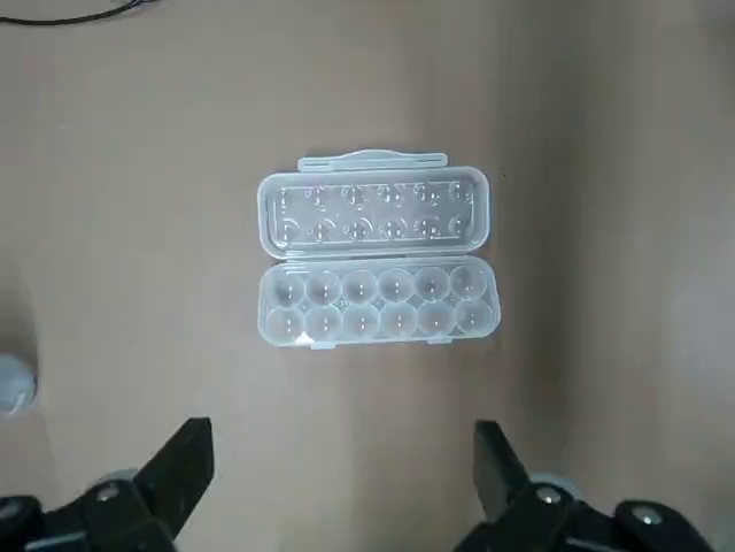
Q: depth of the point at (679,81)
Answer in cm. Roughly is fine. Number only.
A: 59
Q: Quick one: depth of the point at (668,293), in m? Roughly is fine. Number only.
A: 0.62
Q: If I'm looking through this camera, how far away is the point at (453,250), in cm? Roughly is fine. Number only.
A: 60
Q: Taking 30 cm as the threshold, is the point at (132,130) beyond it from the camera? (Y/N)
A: Y
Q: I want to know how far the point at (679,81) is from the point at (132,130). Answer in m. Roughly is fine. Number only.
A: 0.73
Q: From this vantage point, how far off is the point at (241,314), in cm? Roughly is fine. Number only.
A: 61
